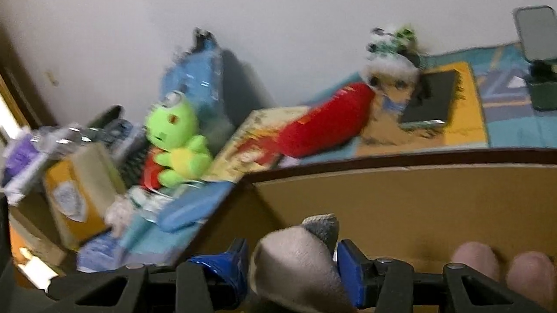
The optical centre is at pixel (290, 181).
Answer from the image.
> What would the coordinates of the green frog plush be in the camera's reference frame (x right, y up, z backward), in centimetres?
(-22.9, 1.9, -60.4)
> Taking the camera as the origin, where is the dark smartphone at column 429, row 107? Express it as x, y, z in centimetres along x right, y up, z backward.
(19.0, 8.4, -42.9)
